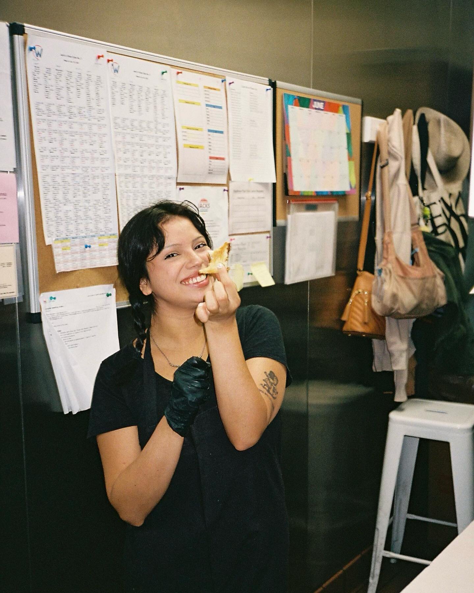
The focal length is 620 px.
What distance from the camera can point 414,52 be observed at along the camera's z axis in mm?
3072

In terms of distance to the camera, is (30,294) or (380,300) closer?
(30,294)

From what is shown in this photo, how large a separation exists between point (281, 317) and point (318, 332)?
286mm

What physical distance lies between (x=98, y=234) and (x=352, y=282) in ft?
4.78

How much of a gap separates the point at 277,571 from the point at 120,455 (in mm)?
506

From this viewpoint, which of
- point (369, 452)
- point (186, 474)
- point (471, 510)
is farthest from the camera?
point (369, 452)

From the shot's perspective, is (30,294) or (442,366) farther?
(442,366)

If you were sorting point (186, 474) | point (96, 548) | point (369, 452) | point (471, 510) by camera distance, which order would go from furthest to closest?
1. point (369, 452)
2. point (471, 510)
3. point (96, 548)
4. point (186, 474)

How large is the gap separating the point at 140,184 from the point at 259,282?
65 cm

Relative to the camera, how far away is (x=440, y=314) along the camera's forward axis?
118 inches

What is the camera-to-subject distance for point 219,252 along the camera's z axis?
144 cm

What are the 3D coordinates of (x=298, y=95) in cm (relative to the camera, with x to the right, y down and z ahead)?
(23, -77, 238)

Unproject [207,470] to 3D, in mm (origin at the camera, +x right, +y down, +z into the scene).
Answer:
(-70, 412, 1482)

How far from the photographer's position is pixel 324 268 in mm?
2625

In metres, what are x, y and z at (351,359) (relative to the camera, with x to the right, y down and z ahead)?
(0.52, 0.29, 2.86)

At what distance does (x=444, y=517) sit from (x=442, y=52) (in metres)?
2.47

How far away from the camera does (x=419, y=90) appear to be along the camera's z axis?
3.12 meters

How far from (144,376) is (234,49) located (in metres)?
1.20

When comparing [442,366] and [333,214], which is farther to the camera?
[442,366]

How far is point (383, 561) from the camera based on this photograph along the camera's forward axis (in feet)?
10.1

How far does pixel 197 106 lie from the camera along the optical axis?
1.95 meters

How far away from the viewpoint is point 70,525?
66.7 inches

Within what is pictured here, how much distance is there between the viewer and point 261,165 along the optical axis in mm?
2227
